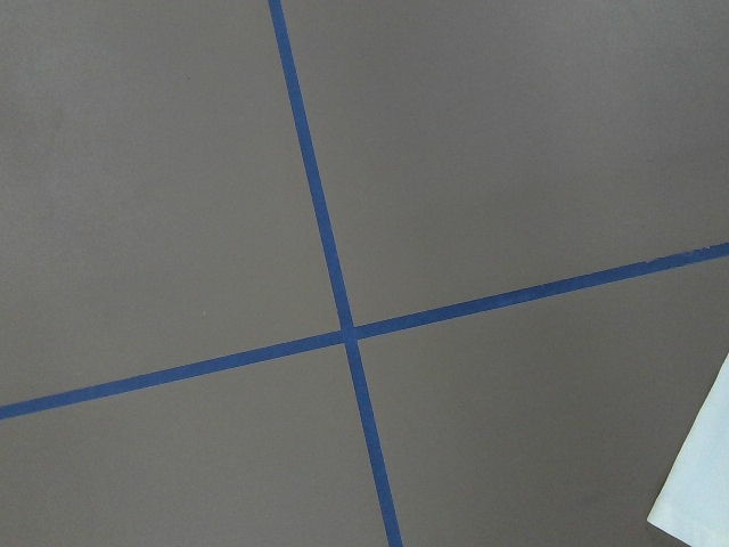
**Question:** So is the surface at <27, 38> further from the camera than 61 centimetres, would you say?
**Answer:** No.

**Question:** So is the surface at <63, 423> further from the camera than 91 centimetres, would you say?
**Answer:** No.

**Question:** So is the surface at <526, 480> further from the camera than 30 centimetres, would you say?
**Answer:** Yes.

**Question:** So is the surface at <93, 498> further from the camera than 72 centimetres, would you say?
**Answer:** No.

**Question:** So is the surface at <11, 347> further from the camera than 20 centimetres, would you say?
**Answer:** Yes.

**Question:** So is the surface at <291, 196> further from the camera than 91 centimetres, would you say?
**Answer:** No.

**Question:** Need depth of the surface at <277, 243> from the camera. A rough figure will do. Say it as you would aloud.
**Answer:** Forty-two centimetres.

